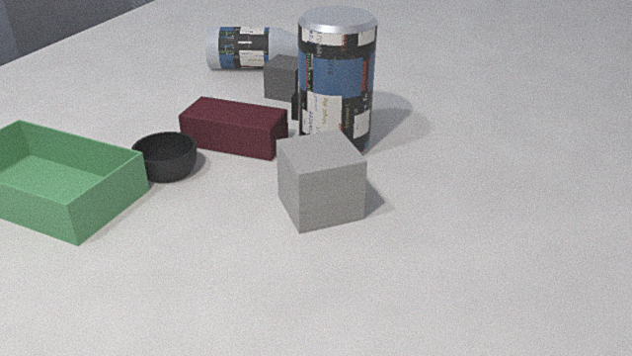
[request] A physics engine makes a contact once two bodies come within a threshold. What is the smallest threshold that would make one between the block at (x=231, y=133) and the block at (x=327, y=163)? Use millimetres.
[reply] 53
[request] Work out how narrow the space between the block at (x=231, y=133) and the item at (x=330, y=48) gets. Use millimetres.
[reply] 11
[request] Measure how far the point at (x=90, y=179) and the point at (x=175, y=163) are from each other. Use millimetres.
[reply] 78
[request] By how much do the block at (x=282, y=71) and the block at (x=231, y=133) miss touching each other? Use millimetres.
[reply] 78
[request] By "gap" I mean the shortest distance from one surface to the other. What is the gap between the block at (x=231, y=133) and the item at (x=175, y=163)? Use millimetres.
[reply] 15
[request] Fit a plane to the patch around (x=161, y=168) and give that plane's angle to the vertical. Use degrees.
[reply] 3
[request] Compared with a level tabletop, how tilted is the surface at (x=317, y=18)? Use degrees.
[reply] 1
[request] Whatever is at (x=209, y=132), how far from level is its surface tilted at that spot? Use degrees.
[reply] 90
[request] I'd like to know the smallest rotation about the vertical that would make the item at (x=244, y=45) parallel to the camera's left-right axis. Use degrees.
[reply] 1
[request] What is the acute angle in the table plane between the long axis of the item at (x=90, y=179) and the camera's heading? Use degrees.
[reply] 66
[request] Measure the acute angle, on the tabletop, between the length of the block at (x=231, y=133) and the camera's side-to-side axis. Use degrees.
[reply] 18
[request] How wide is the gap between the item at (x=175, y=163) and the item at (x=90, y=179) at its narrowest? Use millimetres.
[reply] 5
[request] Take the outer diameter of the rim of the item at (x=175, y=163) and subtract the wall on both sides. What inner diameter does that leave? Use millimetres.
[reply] 48
